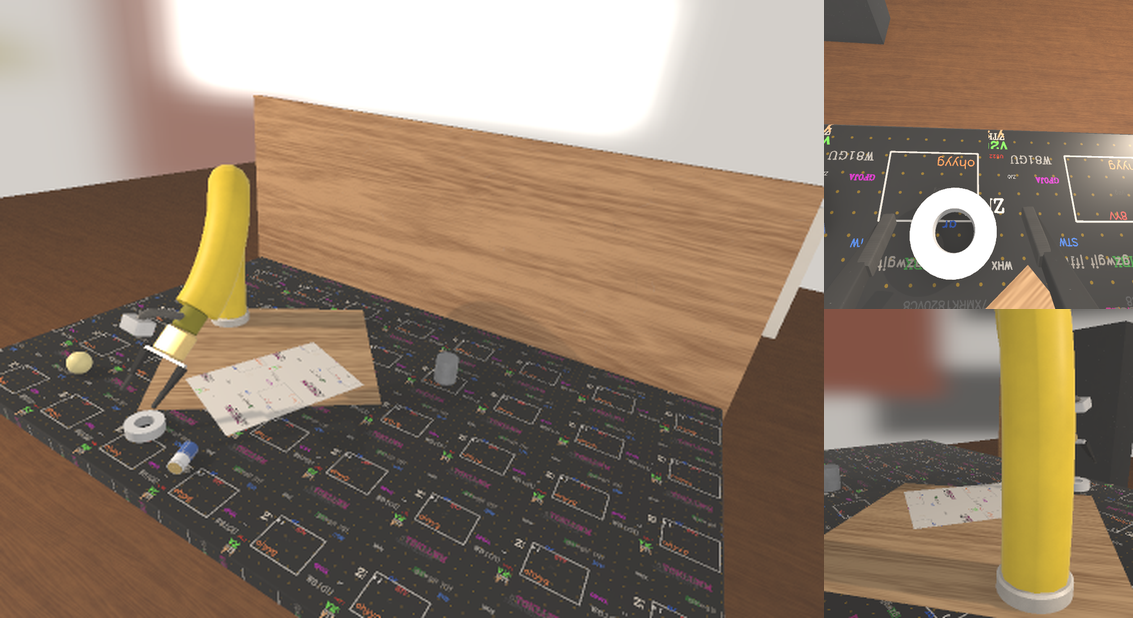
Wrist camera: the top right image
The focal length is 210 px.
> Determine whether pixel (845,1) or pixel (1108,82) is closer to the camera.
Closer: pixel (845,1)
> Which is closer to the camera if you compare pixel (922,39) and pixel (1128,262)?
Pixel (1128,262) is nearer.
> Range to pixel (1048,115)?
1.173 m, roughly.
> Less than 3 m between the lens and pixel (970,91)? (yes/no)
yes
